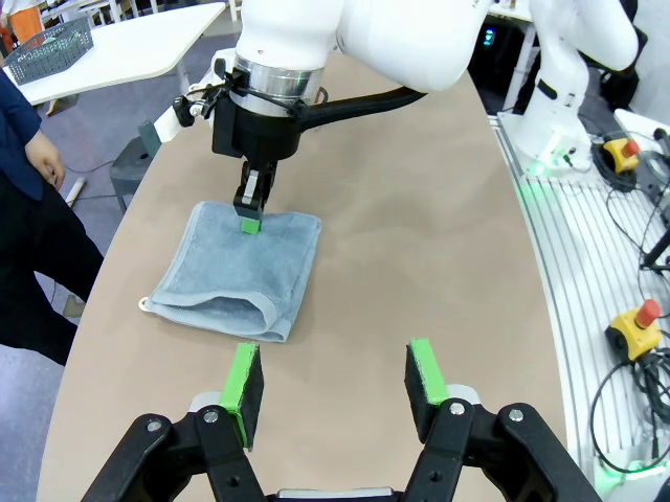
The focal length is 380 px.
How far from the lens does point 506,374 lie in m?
0.378

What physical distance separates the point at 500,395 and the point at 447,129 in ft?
1.509

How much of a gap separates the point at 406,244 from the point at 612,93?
9.850 ft

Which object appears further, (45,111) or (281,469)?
(45,111)

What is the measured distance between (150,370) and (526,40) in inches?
81.89

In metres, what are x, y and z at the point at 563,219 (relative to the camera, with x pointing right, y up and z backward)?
(0.479, 0.083, -0.688)

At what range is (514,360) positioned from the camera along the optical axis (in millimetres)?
387

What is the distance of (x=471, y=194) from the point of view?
0.533 meters

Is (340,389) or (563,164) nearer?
(340,389)

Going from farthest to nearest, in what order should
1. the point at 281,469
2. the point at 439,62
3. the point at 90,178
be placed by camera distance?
the point at 90,178 → the point at 281,469 → the point at 439,62

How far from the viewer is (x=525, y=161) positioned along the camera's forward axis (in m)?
0.768

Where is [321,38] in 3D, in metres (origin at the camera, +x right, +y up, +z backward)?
(-0.010, 0.192, -0.292)

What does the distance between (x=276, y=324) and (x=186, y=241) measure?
0.183 metres

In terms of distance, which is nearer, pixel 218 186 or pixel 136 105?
pixel 218 186

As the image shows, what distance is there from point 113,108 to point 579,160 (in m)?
2.854

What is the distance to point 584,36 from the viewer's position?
1.650ft

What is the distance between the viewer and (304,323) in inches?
16.60

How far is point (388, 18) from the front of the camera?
0.861ft

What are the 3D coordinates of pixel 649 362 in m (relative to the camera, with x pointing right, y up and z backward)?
(0.534, -0.174, -0.463)

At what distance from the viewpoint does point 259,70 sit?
30.3 cm

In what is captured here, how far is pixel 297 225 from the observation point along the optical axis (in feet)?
1.630

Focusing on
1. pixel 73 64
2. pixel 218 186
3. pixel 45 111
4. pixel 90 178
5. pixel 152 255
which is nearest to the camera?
pixel 152 255

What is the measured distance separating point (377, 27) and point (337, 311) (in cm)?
29.7
